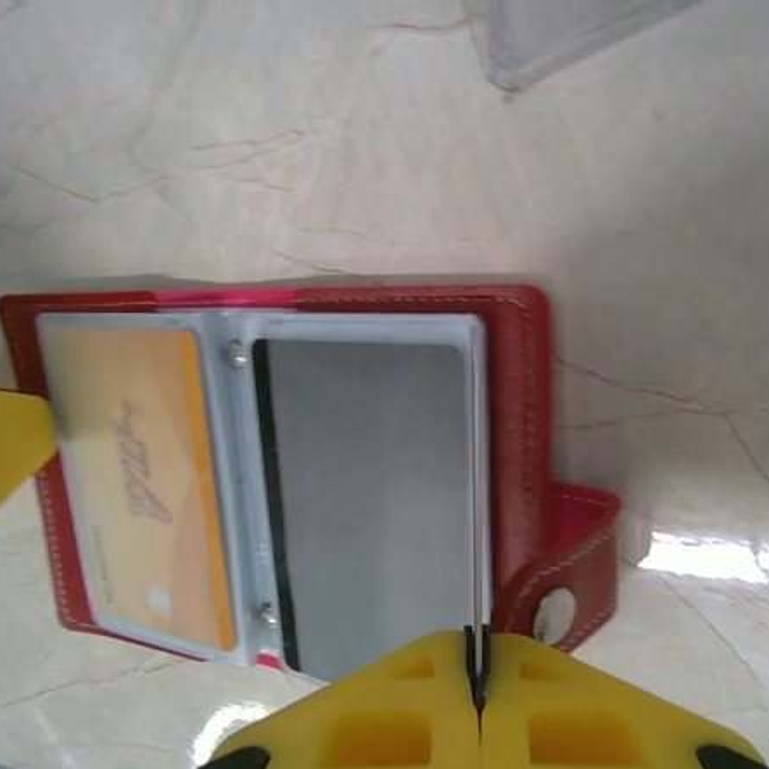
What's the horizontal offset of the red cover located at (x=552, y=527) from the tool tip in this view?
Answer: Right: 16 mm
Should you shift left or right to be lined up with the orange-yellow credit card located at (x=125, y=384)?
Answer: Left
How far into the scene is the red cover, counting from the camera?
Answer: 143 mm
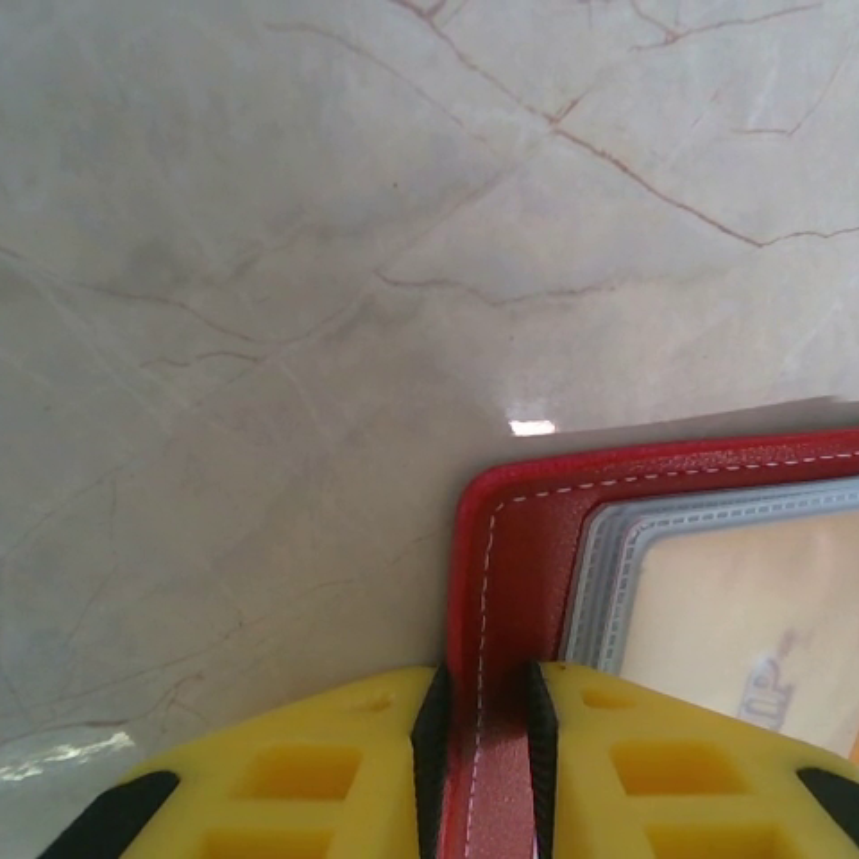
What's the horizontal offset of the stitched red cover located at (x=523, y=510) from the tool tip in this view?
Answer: Right: 4 mm
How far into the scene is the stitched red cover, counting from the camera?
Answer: 79 mm
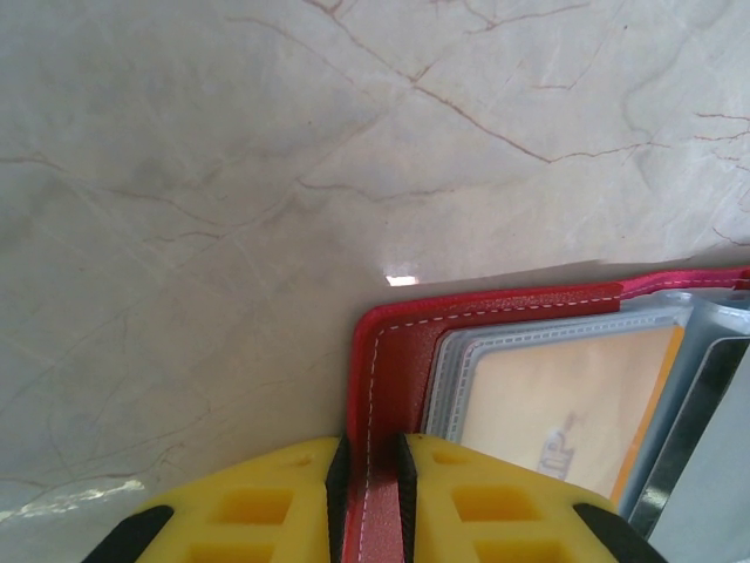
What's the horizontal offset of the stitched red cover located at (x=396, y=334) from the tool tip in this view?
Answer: Right: 4 mm
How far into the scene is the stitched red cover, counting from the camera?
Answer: 79 mm
